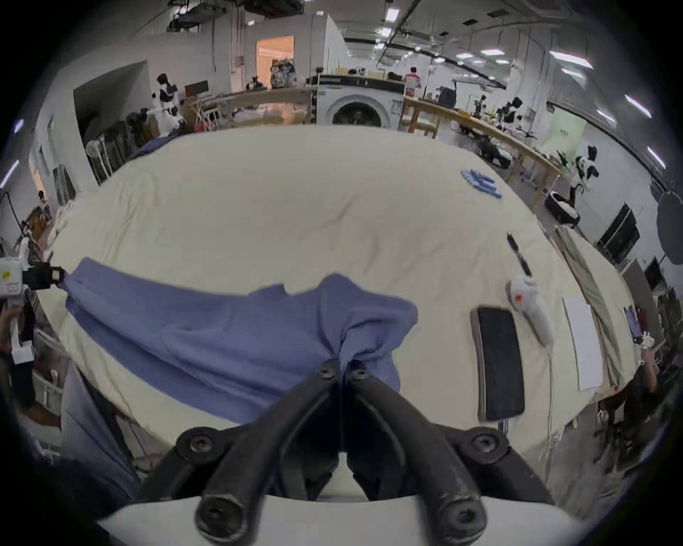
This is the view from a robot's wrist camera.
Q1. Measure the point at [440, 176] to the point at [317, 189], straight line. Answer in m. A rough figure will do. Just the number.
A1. 0.38

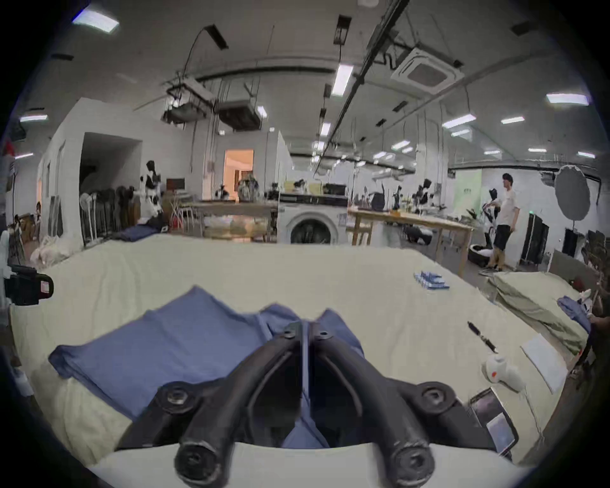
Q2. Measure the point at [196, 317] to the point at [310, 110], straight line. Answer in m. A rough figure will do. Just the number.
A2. 9.53

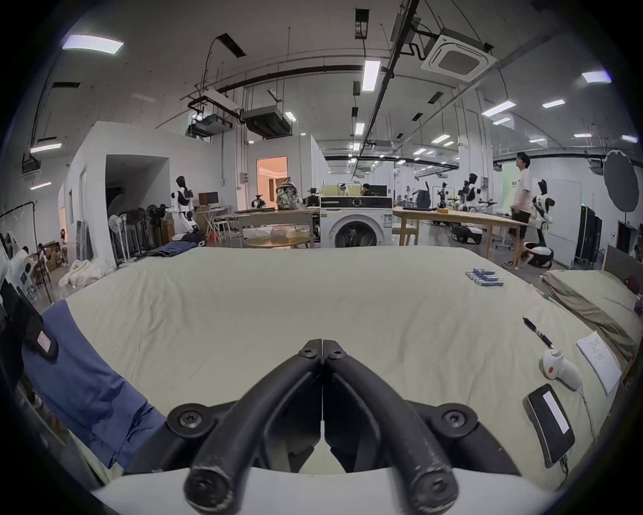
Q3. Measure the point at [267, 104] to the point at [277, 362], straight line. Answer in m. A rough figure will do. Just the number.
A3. 8.90

